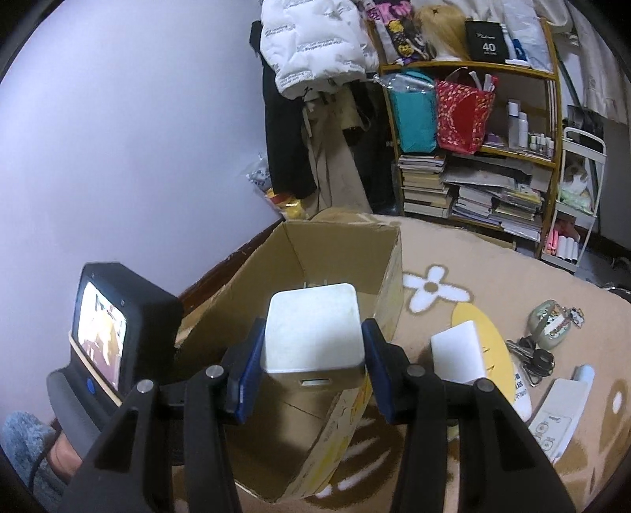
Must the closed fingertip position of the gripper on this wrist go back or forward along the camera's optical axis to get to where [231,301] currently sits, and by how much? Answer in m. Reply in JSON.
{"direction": "forward", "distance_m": 0.106}

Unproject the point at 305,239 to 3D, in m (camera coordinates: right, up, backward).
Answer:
(-0.013, 0.027, -0.289)

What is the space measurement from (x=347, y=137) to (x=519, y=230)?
827mm

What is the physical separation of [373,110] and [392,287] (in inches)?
41.29

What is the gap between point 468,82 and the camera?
1.667 ft

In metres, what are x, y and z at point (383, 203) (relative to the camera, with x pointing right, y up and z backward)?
(0.329, 0.283, -1.119)

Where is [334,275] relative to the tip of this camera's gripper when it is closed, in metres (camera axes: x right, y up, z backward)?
(0.023, 0.019, -0.184)

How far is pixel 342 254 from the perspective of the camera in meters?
0.279

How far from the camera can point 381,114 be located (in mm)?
927

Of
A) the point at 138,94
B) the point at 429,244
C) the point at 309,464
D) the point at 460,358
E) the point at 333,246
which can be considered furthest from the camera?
the point at 138,94

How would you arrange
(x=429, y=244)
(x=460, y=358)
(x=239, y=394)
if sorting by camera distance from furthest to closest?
(x=429, y=244) → (x=460, y=358) → (x=239, y=394)

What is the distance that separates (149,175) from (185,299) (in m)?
0.611

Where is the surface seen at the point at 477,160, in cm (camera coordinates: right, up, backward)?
(62.8, 39.4, -72.8)

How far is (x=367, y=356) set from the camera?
0.314 ft

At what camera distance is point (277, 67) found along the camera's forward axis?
55.3 cm

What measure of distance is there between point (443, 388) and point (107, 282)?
6.34 inches

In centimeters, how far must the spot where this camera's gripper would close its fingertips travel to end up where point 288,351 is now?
3.3

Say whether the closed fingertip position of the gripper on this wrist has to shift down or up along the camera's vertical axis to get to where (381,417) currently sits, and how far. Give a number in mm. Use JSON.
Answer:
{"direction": "down", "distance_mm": 112}

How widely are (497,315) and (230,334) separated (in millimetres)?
311

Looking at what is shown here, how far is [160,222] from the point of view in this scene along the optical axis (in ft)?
2.906

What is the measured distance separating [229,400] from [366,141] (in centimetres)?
112.4

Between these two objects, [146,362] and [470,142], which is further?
[470,142]

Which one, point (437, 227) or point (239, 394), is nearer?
point (239, 394)

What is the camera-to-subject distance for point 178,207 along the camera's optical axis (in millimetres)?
922

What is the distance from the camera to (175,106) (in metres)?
0.739

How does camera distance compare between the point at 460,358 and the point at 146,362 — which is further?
the point at 460,358

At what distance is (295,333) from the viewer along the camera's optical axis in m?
0.104
